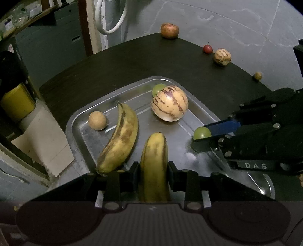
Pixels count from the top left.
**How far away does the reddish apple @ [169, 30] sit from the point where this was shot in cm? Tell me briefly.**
Depth: 38.8 cm.

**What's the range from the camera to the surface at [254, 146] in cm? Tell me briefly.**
Maybe 9.7 cm.

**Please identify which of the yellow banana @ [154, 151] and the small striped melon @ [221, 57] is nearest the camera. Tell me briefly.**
The yellow banana, I think.

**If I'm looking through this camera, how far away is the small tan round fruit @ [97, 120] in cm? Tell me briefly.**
The depth is 18.3 cm.

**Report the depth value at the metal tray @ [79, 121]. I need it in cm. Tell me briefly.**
19.7 cm.

